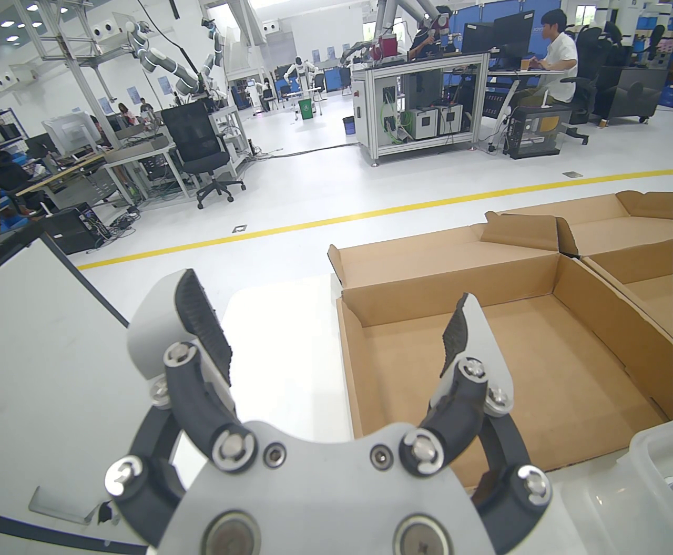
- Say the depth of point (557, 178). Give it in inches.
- 79.5 inches.
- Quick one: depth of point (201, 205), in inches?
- 112.6 inches.
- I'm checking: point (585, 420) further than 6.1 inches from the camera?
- Yes.
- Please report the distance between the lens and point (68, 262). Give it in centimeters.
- 44.5 centimeters.
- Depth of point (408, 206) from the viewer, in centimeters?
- 204.8 centimeters.
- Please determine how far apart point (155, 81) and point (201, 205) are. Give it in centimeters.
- 239.7 centimeters.
